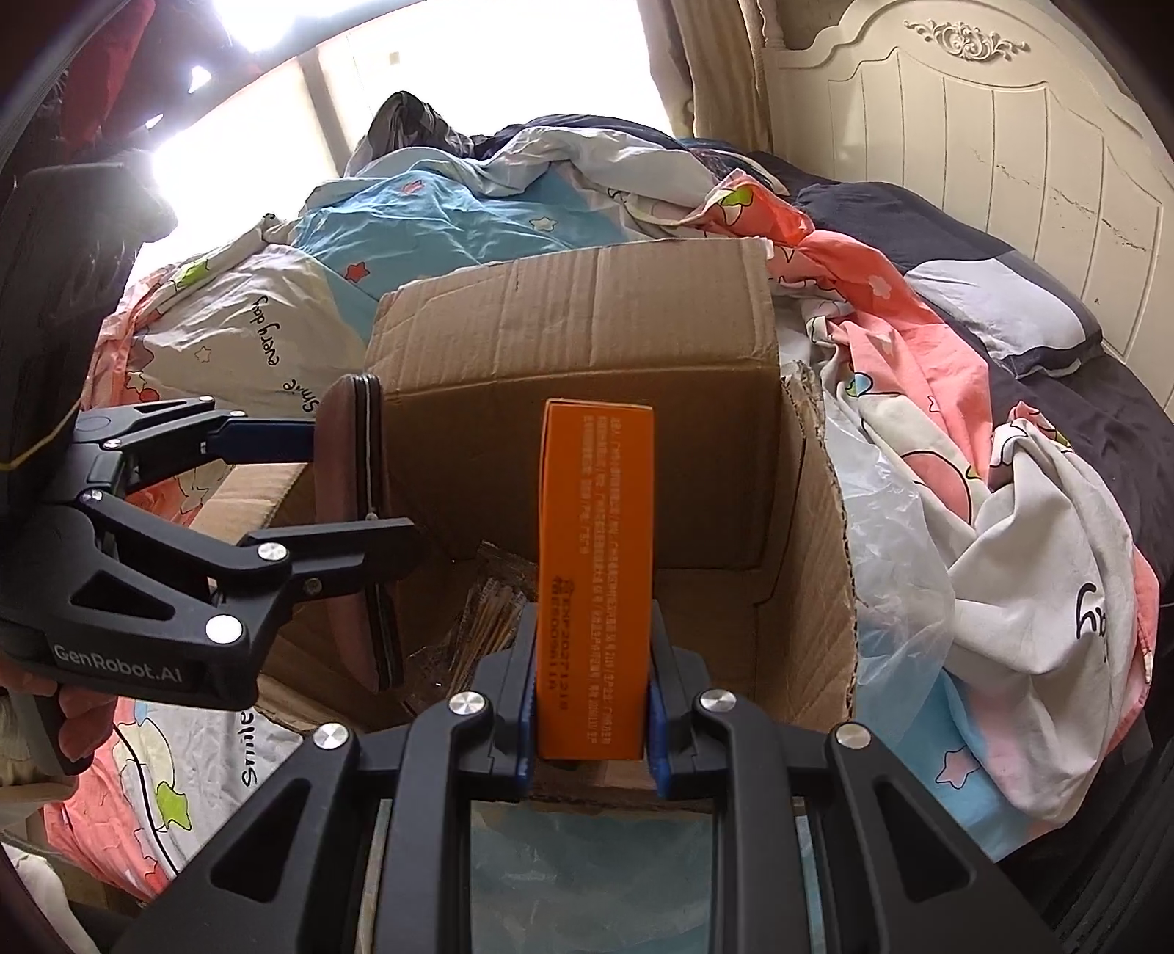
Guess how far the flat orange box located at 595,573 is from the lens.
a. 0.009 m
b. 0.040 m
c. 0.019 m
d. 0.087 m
d.
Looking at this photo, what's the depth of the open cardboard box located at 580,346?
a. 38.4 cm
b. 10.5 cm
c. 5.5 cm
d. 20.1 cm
d.
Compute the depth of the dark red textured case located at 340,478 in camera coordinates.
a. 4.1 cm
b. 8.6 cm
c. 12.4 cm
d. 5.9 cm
c.
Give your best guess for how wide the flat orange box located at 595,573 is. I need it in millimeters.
22 mm
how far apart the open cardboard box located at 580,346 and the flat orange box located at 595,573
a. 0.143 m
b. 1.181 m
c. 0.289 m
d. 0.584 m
a.
